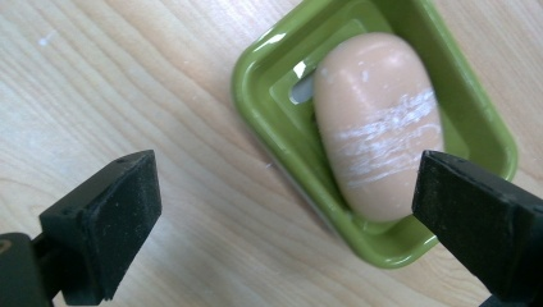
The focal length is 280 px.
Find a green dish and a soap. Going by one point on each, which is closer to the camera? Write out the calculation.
Green dish: pixel (292, 55), depth ≈ 13.9 cm
Soap: pixel (374, 97), depth ≈ 11.8 cm
Depths: 11.8 < 13.9
Closer: soap
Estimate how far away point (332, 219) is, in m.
0.13
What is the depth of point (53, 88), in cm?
14.2
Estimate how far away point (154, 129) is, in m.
0.15
